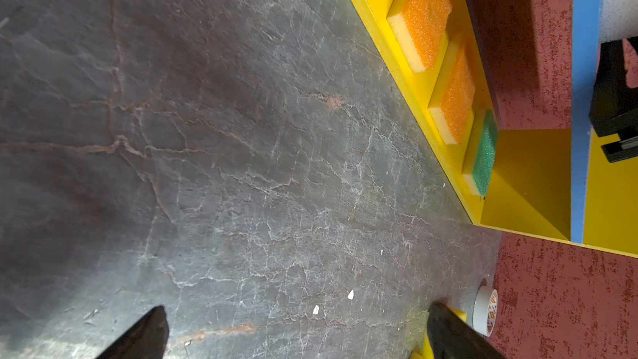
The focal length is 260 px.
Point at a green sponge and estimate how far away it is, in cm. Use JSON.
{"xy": [483, 141], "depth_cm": 40.9}
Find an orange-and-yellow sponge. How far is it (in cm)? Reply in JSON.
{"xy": [454, 89], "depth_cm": 31.0}
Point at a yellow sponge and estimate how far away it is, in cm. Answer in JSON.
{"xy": [421, 7], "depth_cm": 24.1}
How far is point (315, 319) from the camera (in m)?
0.218
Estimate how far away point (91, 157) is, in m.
0.114
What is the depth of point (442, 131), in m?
0.330
